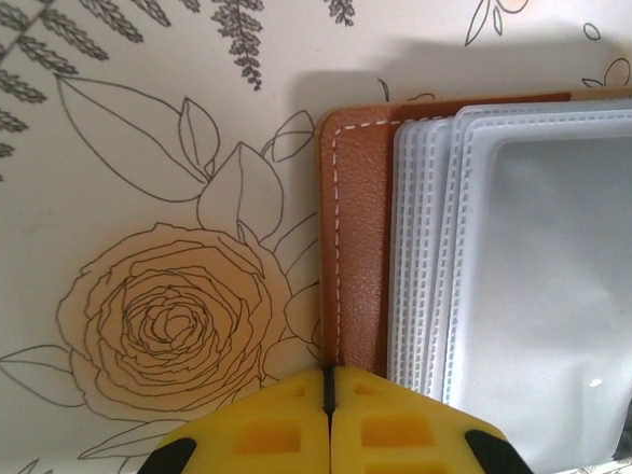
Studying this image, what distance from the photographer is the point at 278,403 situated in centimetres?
7.4

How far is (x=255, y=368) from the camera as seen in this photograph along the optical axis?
0.09m

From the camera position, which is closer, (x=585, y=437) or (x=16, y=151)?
(x=16, y=151)

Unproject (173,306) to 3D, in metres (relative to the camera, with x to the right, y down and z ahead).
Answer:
(-0.026, 0.013, 0.077)

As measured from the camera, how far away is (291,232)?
0.08m

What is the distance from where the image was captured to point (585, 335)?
10.0 centimetres

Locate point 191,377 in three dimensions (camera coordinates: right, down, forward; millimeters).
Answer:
(-24, 27, 82)

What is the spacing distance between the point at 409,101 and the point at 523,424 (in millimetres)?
89

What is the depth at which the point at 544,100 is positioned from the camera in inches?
3.65

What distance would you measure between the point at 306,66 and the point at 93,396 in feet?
0.23

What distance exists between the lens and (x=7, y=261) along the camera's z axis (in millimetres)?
65

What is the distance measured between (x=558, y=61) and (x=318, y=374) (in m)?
0.09

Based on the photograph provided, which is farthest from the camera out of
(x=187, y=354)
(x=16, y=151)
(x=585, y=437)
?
(x=585, y=437)

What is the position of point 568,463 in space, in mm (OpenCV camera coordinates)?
(77, 69, 125)

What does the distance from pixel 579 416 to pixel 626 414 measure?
0.82 inches

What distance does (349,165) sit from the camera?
7.7 centimetres

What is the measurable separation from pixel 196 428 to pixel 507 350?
6.9cm

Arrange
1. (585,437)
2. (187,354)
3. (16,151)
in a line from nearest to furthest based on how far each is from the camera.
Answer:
(16,151) < (187,354) < (585,437)

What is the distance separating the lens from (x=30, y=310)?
0.07 m

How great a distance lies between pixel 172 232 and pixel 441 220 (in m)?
0.05

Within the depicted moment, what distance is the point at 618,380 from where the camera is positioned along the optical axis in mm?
112

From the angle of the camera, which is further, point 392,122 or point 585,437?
point 585,437
